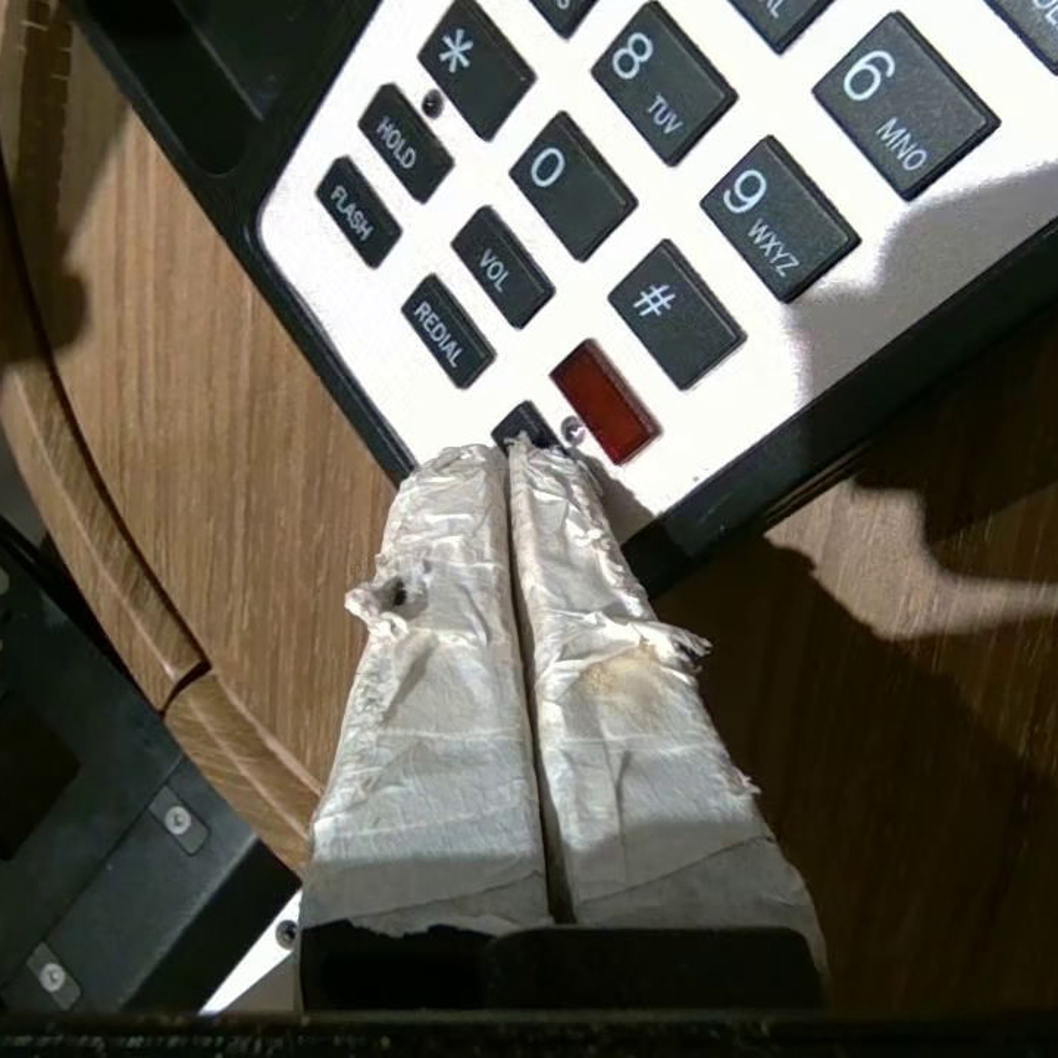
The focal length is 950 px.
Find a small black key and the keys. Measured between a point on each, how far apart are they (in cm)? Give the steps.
Small black key: at (522, 423), depth ≈ 14.0 cm
Keys: at (591, 193), depth ≈ 12.8 cm
Offset across the image ≈ 3.1 cm
Depth offset = 14.0 - 12.8 = 1.2 cm
Distance = √(offset across the image² + depth offset²) = √(3.1² + 1.2²) = 3.3 cm
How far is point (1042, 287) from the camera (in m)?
0.103
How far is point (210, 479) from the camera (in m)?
0.207
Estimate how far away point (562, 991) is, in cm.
6.1
